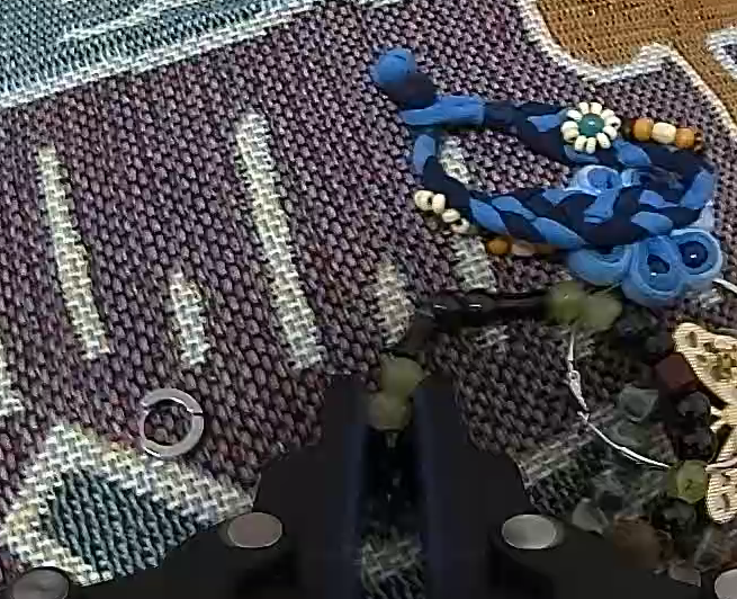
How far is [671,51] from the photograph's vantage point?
18.2cm

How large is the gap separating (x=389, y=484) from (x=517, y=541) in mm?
49

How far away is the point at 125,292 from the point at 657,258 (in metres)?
0.111

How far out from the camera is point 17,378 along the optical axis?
0.416 ft

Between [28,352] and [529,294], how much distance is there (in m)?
0.105

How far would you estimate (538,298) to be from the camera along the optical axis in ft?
0.473

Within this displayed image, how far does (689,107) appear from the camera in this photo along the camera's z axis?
0.568 feet

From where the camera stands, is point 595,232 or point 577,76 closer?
point 595,232

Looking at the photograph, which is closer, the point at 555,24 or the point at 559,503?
the point at 559,503

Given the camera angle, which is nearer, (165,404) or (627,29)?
(165,404)

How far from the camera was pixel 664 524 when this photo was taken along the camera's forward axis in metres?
0.124

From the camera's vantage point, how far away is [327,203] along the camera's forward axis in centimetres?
15.0

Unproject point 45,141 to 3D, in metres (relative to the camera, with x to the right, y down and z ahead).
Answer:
(-0.078, -0.036, 0.150)

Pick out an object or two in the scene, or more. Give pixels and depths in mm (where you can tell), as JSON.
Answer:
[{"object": "blue braided bracelet", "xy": [560, 200]}, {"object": "patterned cloth", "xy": [43, 223], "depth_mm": 141}, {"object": "small metal ring", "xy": [169, 422]}]

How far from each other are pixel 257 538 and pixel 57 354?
0.231 feet

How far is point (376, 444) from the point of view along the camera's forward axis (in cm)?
12.3

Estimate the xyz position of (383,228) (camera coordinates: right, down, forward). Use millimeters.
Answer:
(3, -15, 149)

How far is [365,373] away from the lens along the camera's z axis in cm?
13.5
